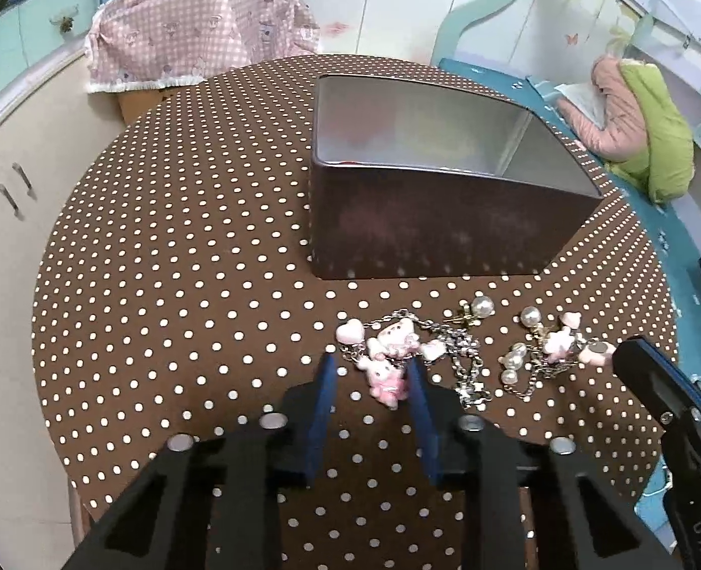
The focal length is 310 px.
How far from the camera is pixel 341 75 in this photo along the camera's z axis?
0.144 m

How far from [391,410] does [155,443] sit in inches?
4.18

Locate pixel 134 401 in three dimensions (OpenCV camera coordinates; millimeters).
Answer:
(-101, 53, 110)

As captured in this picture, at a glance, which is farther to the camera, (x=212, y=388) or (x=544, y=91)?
(x=544, y=91)

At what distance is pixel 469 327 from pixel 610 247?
0.179 meters

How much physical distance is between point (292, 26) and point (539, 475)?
4.434 feet

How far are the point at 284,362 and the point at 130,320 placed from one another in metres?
0.087

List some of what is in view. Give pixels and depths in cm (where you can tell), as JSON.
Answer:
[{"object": "pink-charm silver chain bracelet", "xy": [397, 351]}, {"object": "brown white-dotted cloth", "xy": [180, 245], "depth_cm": 15.8}]

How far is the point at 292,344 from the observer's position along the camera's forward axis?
135 mm

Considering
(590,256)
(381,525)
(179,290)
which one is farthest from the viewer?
(590,256)

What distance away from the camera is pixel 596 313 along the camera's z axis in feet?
0.515

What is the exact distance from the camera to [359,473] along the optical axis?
10.7 cm

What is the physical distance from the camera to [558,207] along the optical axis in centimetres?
11.6

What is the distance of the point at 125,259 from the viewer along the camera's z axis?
149mm

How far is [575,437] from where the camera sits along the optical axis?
0.375 ft

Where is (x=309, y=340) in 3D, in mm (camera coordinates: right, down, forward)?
(-18, 25, 136)

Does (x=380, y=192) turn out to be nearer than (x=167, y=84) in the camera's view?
Yes

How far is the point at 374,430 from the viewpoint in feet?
0.384
